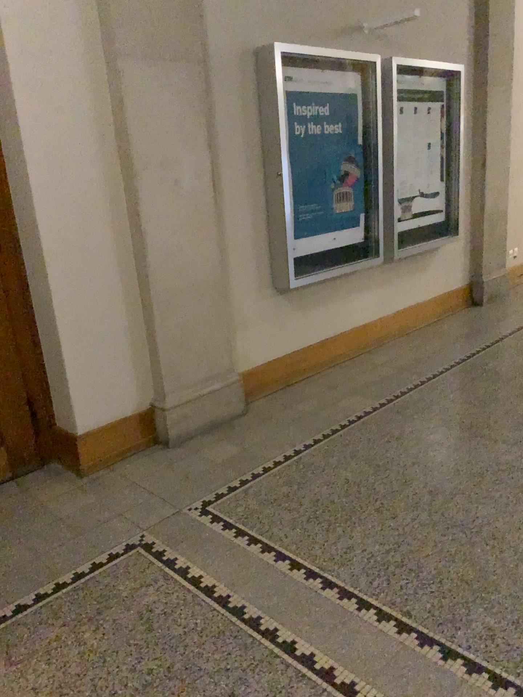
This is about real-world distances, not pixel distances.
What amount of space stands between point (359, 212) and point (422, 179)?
0.92 meters

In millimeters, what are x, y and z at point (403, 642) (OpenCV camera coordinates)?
(458, 967, 1849)

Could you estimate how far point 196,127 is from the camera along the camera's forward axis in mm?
3180

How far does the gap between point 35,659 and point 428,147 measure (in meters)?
4.61

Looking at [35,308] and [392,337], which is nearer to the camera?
[35,308]

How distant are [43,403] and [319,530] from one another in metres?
1.65

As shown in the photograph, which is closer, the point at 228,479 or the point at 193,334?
the point at 228,479

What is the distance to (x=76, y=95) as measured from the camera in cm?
278

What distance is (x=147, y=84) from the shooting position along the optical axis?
2908 mm

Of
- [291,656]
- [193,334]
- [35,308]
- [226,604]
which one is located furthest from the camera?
[193,334]

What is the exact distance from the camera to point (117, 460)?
10.6 feet

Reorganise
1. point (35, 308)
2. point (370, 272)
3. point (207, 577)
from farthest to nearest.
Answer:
point (370, 272) → point (35, 308) → point (207, 577)

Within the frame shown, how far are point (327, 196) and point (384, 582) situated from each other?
108 inches

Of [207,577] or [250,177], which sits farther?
[250,177]

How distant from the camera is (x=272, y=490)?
9.20ft

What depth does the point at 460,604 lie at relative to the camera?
1.98 meters

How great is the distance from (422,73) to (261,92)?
75.4 inches

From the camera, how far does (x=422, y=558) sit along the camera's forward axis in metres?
2.22

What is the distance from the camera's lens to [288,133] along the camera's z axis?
377 centimetres

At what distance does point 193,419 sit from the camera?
11.3 feet

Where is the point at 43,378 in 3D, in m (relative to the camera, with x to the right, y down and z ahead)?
(-1.17, 0.20, 3.10)

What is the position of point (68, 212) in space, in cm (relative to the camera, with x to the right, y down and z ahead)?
(-95, -63, 284)

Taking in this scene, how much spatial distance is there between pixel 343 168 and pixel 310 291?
0.91m
